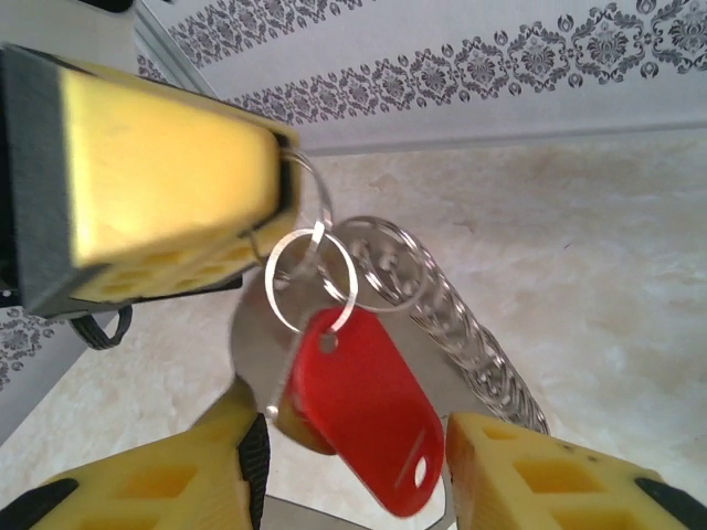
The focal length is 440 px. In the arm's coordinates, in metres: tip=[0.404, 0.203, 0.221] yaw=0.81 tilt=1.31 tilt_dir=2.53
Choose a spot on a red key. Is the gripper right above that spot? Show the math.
Red key: at (360, 403)
Where the gripper would land: (356, 433)
Error right in the picture ≈ 0.010 m
Error up in the picture ≈ -0.003 m
Picture right, in the arm's axes = (cos(yaw), sin(yaw)) = (cos(0.81), sin(0.81)) = (0.689, 0.724)
Picture up, in the arm's axes = (-sin(yaw), cos(yaw)) = (-0.724, 0.689)
Move = error right × picture right + error up × picture up = 0.010 × (0.689, 0.724) + (-0.003) × (-0.724, 0.689) = (0.009, 0.005) m
Target = tip + move = (0.404, 0.203) + (0.009, 0.005) = (0.413, 0.208) m
Length of the move = √(0.009² + 0.005²) = 0.010 m
Lined up (within 0.02 m)? 0.010 < 0.02, so yes
